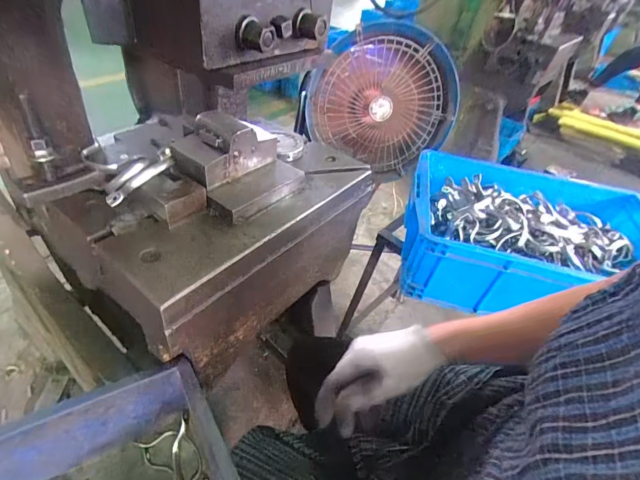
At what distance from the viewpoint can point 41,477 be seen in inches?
17.22

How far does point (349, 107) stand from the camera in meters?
1.107

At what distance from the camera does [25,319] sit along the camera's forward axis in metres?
1.057

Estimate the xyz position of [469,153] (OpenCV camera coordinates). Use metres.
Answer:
(0.730, -0.430, 1.845)

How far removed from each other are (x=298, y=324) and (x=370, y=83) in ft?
2.562

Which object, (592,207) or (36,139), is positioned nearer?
(36,139)

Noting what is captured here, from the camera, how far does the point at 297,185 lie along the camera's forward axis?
55.9cm

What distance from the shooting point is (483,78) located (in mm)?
1620

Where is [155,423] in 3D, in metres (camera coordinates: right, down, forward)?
(-0.242, 0.269, 0.507)

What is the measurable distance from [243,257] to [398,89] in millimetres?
833

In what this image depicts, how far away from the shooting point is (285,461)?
469mm

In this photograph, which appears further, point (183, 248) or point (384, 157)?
point (384, 157)

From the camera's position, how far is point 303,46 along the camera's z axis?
424 millimetres

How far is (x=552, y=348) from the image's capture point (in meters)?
0.254

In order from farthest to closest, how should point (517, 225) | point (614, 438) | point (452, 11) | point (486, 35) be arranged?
point (486, 35) > point (452, 11) > point (517, 225) > point (614, 438)

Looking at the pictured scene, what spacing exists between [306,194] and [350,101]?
0.649 metres

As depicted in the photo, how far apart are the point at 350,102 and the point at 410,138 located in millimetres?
217

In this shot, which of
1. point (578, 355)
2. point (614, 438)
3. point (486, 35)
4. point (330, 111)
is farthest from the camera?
point (486, 35)

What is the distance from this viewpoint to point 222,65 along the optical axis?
1.135 ft

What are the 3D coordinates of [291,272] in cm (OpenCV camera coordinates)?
(-4.8, 5.3, 57.5)

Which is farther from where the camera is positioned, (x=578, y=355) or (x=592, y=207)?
(x=592, y=207)

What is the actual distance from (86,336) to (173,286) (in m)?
0.346

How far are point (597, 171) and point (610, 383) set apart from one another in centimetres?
270.5
